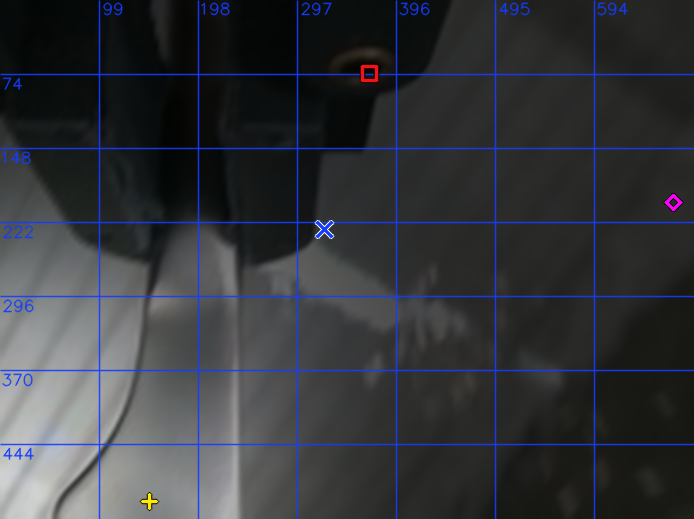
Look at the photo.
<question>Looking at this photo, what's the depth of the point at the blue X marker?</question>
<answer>0.194 m</answer>
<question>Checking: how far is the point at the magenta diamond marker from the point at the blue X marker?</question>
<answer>0.083 m</answer>
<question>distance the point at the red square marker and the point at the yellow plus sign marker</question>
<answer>0.052 m</answer>
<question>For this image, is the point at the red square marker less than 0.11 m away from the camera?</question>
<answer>Yep</answer>
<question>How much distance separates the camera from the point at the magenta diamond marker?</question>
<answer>0.202 m</answer>
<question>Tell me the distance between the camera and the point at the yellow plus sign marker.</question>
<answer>0.089 m</answer>
